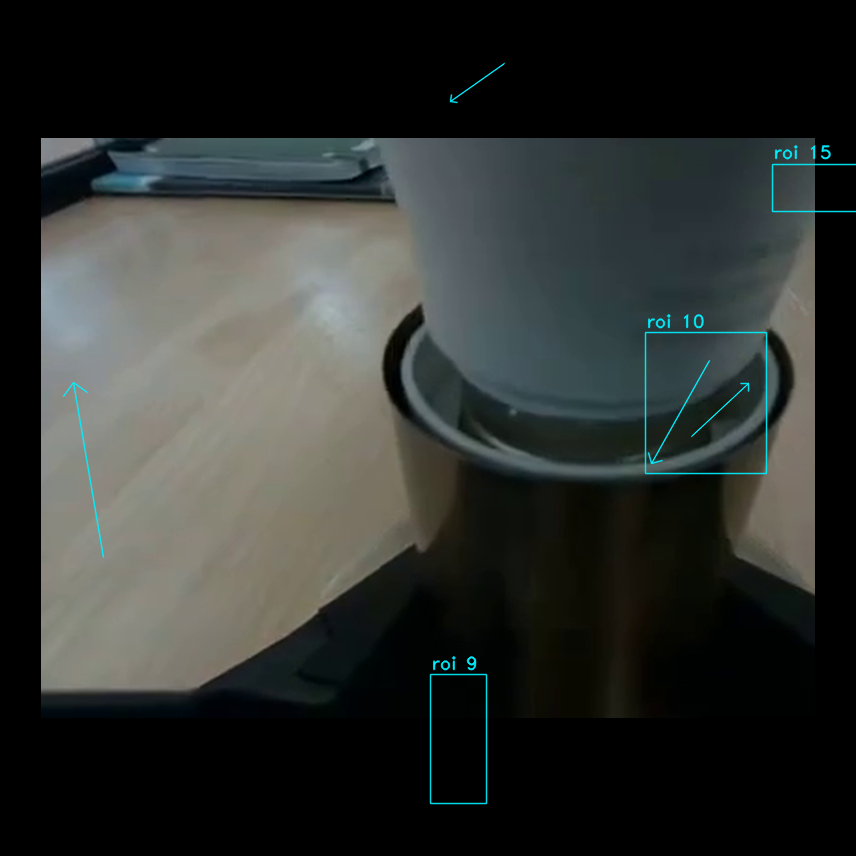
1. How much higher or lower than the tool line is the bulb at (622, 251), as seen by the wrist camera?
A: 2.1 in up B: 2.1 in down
A: 2.1 in up
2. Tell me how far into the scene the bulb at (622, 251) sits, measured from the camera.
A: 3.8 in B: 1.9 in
B: 1.9 in
